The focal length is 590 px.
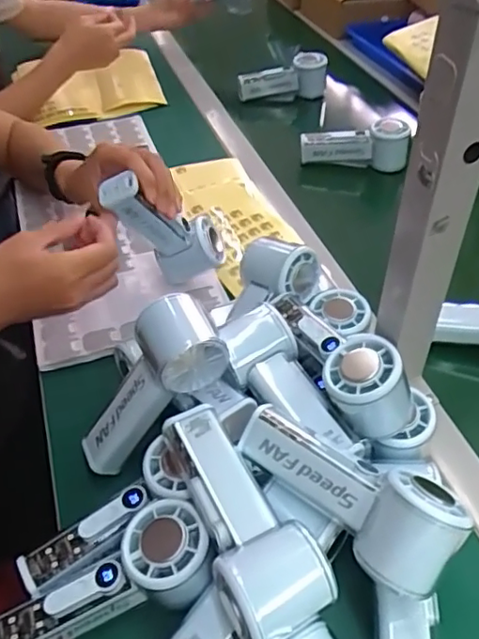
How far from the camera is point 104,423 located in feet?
1.573

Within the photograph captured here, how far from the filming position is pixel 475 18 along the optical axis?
0.317 m

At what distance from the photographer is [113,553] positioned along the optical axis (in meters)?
0.409

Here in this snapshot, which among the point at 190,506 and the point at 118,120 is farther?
the point at 118,120

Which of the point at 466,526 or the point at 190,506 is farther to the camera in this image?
the point at 190,506

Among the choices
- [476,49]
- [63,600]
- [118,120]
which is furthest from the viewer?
[118,120]

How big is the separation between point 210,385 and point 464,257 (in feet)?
2.183

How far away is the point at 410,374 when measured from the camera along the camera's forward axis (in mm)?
543

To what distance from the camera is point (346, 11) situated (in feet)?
3.999

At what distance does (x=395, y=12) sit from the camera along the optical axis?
126.8 cm

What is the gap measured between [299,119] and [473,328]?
0.651m

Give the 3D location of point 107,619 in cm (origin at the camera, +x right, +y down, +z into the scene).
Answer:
(-8.6, 19.6, 40.0)

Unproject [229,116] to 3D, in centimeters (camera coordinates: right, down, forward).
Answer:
(-1.8, -37.5, 107.5)

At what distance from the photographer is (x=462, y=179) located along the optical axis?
398 millimetres

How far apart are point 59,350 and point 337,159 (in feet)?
1.623

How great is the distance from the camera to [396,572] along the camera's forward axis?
0.355 m

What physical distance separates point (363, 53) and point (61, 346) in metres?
1.013

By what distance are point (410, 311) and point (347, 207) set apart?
0.450 meters

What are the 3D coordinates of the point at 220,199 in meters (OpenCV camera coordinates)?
(-0.026, -0.165, 0.808)

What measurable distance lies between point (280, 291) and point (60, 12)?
0.882 meters

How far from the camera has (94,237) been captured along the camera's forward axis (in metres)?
0.502

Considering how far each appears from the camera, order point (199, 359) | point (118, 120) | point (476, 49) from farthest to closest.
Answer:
point (118, 120) > point (199, 359) > point (476, 49)

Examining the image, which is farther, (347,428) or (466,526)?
(347,428)
